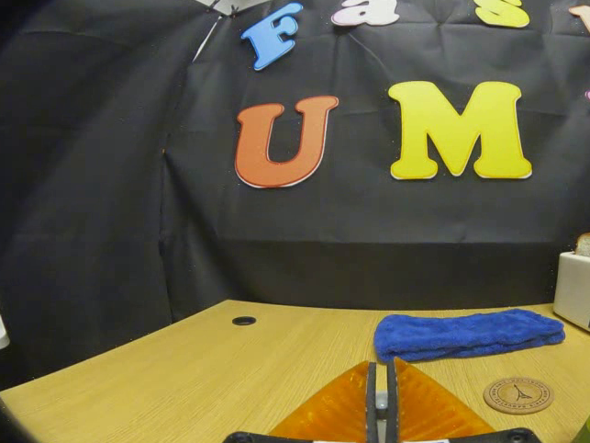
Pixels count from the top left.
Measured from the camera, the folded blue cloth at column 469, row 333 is 35 cm away.
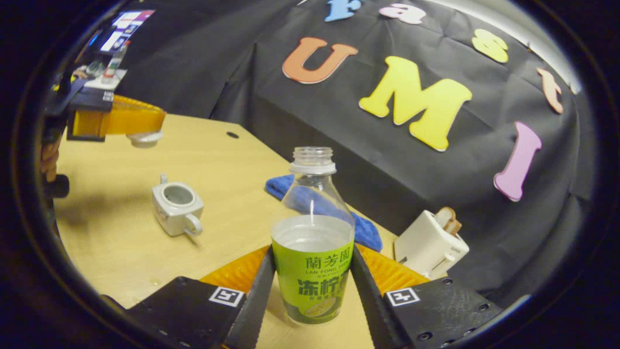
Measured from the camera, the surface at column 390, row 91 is 60 cm away.
